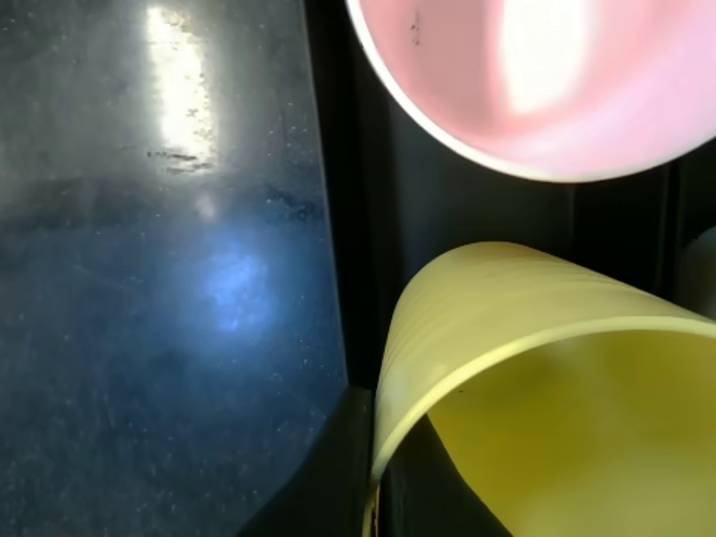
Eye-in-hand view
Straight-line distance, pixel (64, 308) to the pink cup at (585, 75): 19.6 cm.
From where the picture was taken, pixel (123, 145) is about 16.6 cm away.
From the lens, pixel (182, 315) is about 17.9 cm away.
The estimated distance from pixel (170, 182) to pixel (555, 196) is 13.3 cm.
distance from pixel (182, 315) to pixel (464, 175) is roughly 11.4 cm
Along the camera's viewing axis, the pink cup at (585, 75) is 14.7 cm out.
